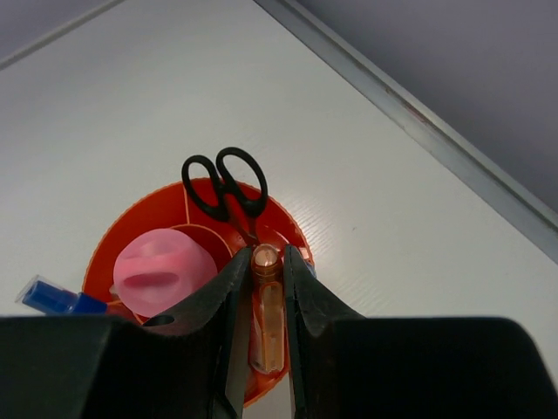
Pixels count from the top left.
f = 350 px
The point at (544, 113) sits 29 cm from the camera.
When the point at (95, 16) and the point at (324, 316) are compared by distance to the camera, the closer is the point at (324, 316).
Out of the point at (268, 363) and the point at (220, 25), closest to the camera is the point at (268, 363).
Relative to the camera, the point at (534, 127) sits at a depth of 31 cm.
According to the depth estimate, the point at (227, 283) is 10 cm from the camera.
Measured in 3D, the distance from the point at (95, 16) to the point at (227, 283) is 54 cm.
